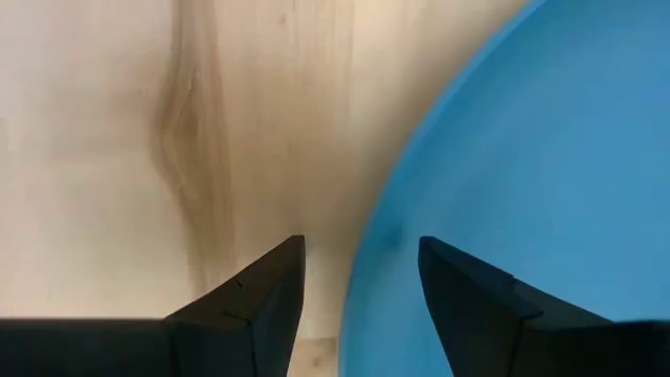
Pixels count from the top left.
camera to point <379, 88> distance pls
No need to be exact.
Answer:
11 centimetres
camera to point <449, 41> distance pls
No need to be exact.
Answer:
11 centimetres
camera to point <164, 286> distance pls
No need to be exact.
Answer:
11 centimetres
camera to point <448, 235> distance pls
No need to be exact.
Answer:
12 centimetres
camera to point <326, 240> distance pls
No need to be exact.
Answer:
12 centimetres
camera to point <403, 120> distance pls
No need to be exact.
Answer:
12 centimetres
